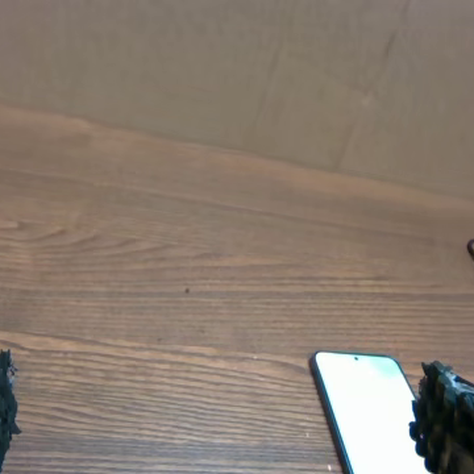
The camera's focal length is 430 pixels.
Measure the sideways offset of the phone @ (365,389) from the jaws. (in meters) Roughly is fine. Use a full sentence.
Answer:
I need to move sideways to line up with the phone @ (365,389), and the move is 0.11 m right.
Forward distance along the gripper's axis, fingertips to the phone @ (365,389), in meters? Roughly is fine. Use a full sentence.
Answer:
Only counting the approach direction, the phone @ (365,389) is forward of the fingertip plane by 0.16 m.
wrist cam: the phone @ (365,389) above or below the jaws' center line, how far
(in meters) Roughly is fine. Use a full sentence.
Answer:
To bring the jaws onto the phone @ (365,389) vertically in the wrist view, the gripper should travel 0.17 m down.
